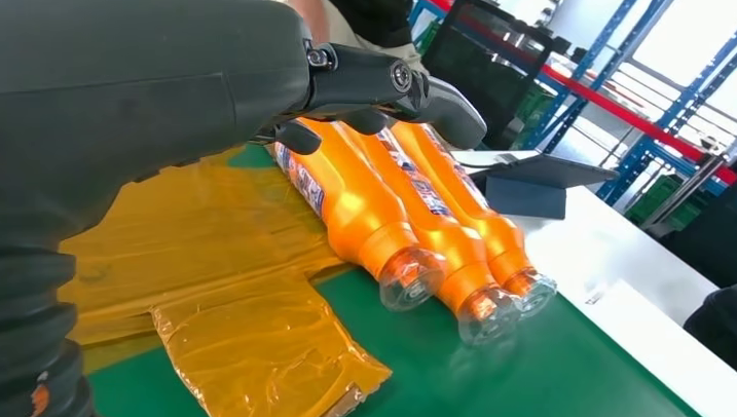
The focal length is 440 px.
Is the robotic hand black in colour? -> Yes, the robotic hand is black.
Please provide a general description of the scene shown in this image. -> A black robotic hand reaches over three orange bottles with clear caps, which lie side by side on a green surface next to amber-coloured plastic packaging. A white table extends to the right, and blue and red shelving stands in the background. Part of a person is visible at the top of the image.
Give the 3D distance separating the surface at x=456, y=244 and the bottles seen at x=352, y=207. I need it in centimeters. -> 10.7 centimeters.
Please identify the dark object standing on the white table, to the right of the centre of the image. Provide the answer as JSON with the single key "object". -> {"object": "tablet-like device on a stand"}
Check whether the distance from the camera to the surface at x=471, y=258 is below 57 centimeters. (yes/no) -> Yes.
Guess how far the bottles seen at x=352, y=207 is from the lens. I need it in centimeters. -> 40.3 centimeters.
